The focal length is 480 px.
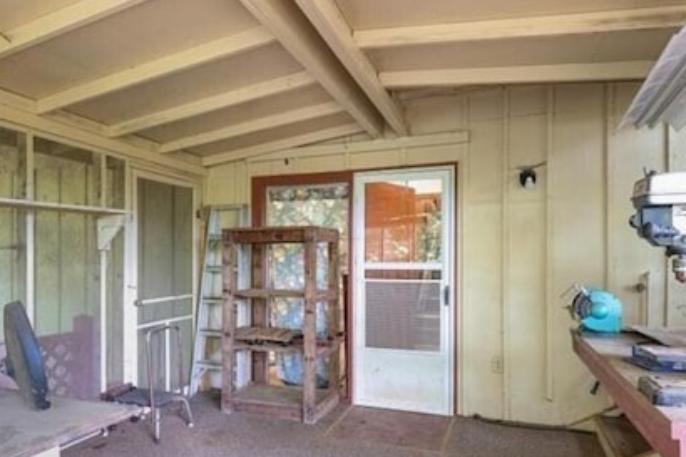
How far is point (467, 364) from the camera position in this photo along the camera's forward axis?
3.94 metres

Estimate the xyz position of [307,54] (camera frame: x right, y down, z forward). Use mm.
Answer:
(-192, -882, 2502)

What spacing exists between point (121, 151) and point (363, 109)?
190 centimetres

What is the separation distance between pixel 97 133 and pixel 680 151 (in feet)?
13.5

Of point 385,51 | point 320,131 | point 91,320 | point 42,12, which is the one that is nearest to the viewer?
point 42,12

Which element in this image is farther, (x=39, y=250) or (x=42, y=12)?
(x=39, y=250)

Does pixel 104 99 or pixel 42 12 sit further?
pixel 104 99

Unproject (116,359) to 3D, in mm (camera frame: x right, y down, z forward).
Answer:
(-1773, 1020, 3563)

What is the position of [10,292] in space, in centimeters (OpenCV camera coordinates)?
(-205, 39, 280)

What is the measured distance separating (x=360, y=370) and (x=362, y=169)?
1.78 metres

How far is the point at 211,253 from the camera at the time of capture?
4.58m

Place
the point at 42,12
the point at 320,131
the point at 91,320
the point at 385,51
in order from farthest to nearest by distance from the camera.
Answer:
the point at 320,131
the point at 91,320
the point at 385,51
the point at 42,12

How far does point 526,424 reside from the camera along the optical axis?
12.3 ft

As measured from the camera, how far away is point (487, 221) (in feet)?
13.1

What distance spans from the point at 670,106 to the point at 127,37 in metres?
2.61

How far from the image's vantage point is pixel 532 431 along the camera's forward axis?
3.62 metres

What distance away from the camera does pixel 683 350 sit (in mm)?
1594

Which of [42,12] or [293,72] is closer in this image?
[42,12]

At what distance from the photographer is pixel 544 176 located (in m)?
3.86

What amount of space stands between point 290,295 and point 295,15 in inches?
87.8

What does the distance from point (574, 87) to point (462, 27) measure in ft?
5.76

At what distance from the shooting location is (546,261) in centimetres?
379

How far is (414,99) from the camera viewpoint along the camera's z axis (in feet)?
13.7
